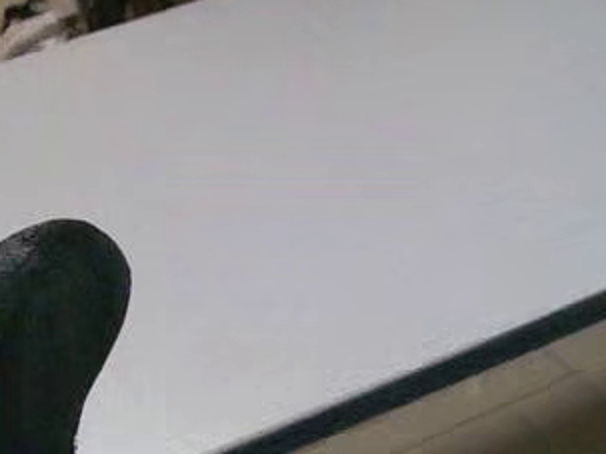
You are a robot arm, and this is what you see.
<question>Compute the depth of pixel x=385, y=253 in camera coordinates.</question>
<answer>Approximately 38.9 cm.</answer>
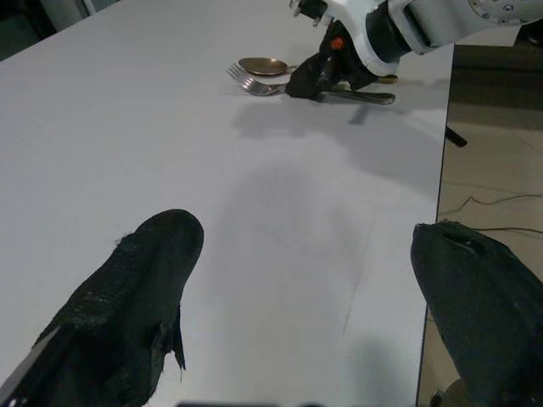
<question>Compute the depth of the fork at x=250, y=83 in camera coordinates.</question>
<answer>Approximately 39.9 cm.</answer>
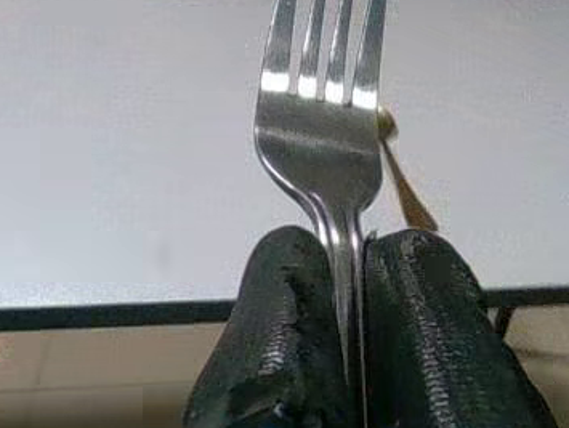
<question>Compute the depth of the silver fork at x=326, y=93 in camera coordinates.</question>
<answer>Approximately 13.3 cm.</answer>
